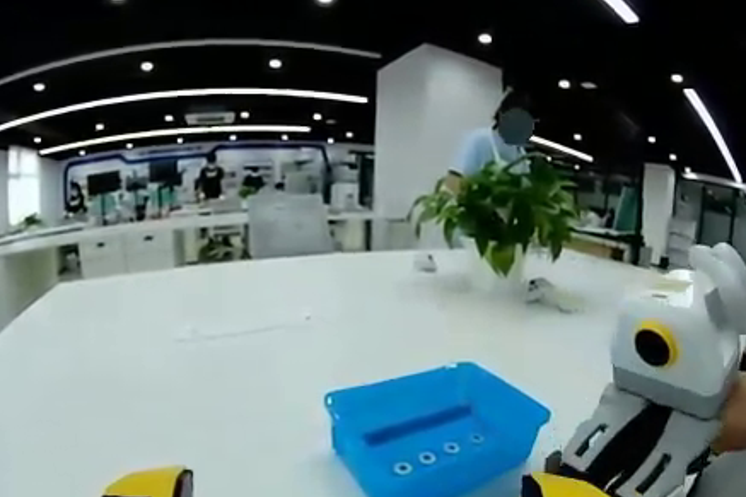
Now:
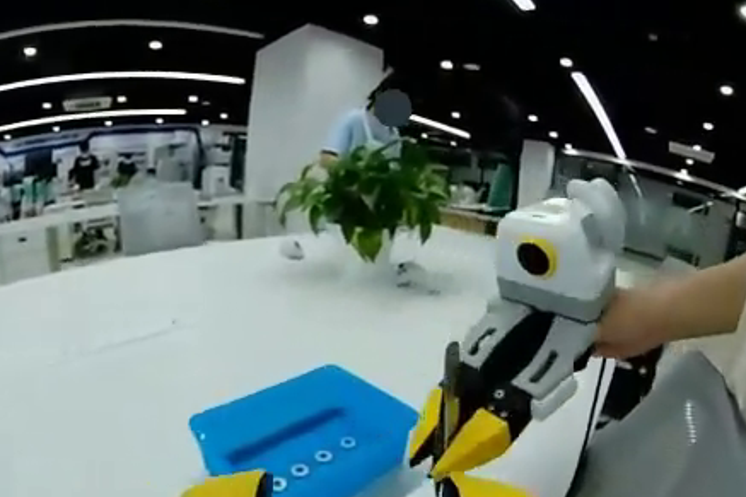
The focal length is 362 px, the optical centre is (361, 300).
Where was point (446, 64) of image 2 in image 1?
[564, 83]
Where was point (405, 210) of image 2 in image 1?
[537, 227]
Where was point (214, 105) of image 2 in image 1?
[338, 123]
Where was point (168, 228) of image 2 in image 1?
[297, 238]
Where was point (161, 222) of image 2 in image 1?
[290, 233]
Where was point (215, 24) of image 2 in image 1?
[334, 44]
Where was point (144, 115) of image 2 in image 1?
[268, 131]
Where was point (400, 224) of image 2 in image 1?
[531, 241]
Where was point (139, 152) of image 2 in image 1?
[265, 166]
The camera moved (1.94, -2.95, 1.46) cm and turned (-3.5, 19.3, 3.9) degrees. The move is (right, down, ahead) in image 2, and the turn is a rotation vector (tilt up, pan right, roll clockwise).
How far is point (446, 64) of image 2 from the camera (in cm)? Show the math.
Match in image 1: (564, 83)
Lens distortion: too large to triangulate
Depth ~ 341.9 cm
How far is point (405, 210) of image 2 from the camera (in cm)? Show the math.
Match in image 1: (537, 227)
Lens distortion: too large to triangulate
Depth ~ 73.5 cm
